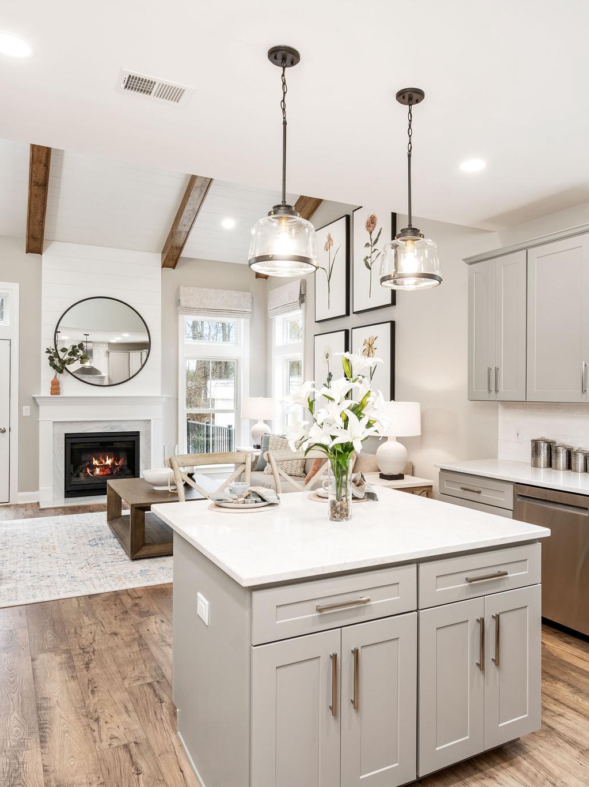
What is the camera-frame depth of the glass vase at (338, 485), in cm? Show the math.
Edges: (340, 461), (339, 521)
True size across the view ≈ 23.7 cm
Size in the image = √((340 - 339)² + (521 - 461)²) = 60 px
Focal length ≈ 590 px
Distance = focal length × true size / size in the image = 590 × 23.7 / 60 = 233.1 cm
